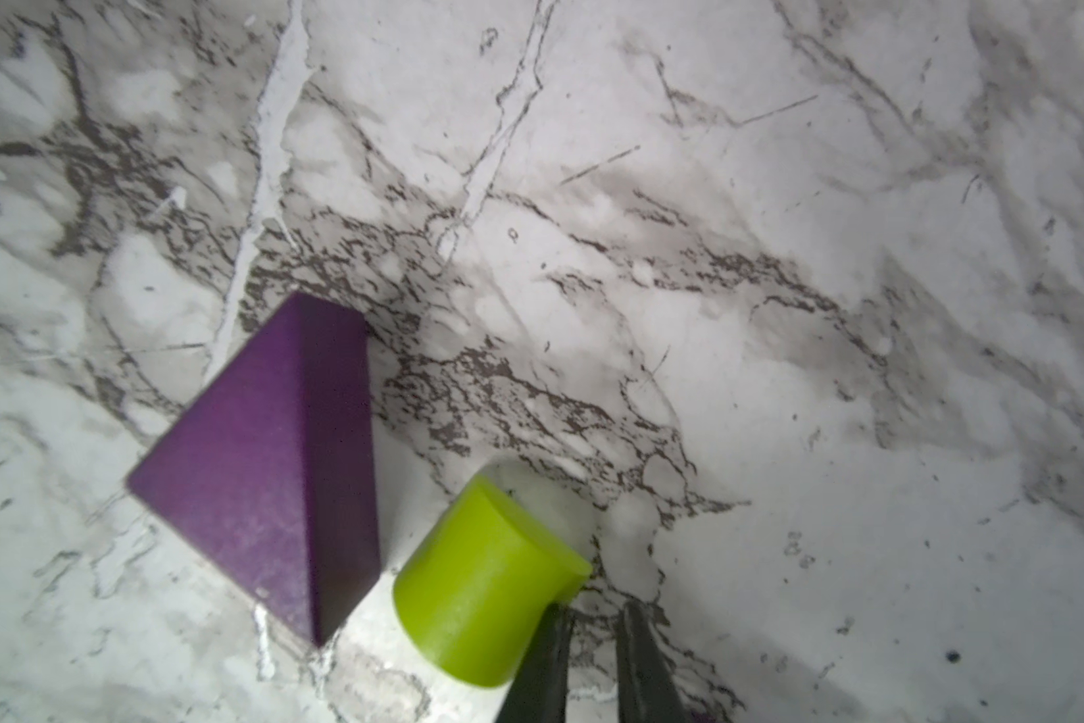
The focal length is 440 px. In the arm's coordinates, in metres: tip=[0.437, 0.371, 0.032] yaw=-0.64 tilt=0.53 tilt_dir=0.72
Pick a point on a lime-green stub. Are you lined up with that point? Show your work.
Lime-green stub: at (485, 587)
Going straight down, the gripper lands at: (594, 611)
Error right in the image ~ -0.025 m
Error up in the image ~ 0.011 m
Image right, in the arm's axes = (cos(yaw), sin(yaw)) = (cos(-0.64), sin(-0.64)) = (0.802, -0.597)
Image up, in the arm's axes = (-sin(yaw), cos(yaw)) = (0.597, 0.802)
Move = error right * image right + error up * image up = -0.025 * (0.802, -0.597) + 0.011 * (0.597, 0.802) = (-0.013, 0.024) m
Goal = tip + move = (0.437, 0.371) + (-0.013, 0.024) = (0.424, 0.395) m
Distance to move = sqrt((-0.013)**2 + 0.024**2) = 0.027 m
Lined up (within 0.02 m)? 0.027 >= 0.02, so no
